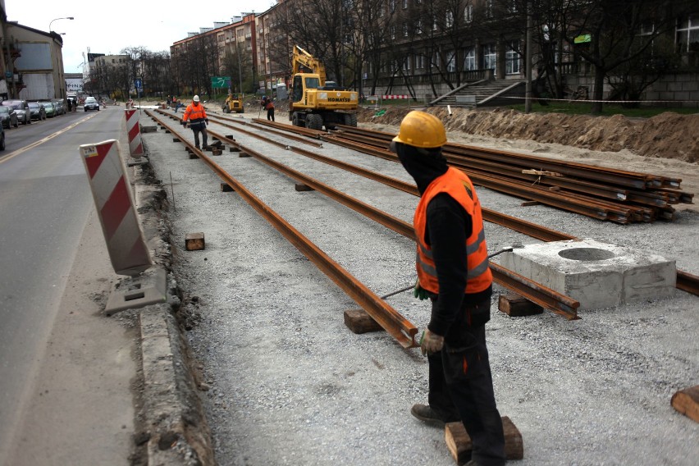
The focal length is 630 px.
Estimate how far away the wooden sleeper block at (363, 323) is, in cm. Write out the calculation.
Edge pixels: (343, 312), (383, 330)
Real span ≈ 36.7 cm
Span in pixels = √((383 − 343)² + (330 − 312)²) = 44 px
Depth = focal length × real span ÷ span in pixels = 630 × 36.7 ÷ 44 = 525.5 cm
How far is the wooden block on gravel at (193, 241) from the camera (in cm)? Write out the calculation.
Edge pixels: (184, 241), (205, 241)
Real span ≈ 26.9 cm
Span in pixels = 205 − 184 = 21 px
Depth = focal length × real span ÷ span in pixels = 630 × 26.9 ÷ 21 = 807.0 cm
